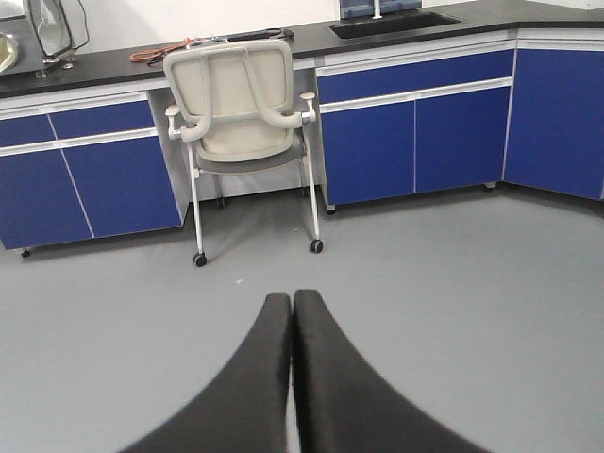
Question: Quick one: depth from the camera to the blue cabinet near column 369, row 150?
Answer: Roughly 197.0 centimeters.

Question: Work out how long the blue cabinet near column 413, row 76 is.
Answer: Roughly 76.0 centimeters.

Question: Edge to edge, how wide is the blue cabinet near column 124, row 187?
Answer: Roughly 37.7 centimeters.

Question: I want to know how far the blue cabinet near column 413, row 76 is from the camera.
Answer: Roughly 183.7 centimeters.

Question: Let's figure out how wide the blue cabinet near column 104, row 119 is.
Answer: Roughly 10.5 centimeters.

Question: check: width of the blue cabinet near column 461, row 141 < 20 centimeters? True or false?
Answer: False.

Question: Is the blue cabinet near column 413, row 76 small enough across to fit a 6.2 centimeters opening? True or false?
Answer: False.

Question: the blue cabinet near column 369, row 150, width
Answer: Roughly 37.4 centimeters.

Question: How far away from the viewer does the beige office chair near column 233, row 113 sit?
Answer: Roughly 165.5 centimeters.

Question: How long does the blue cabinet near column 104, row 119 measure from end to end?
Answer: Roughly 37.7 centimeters.

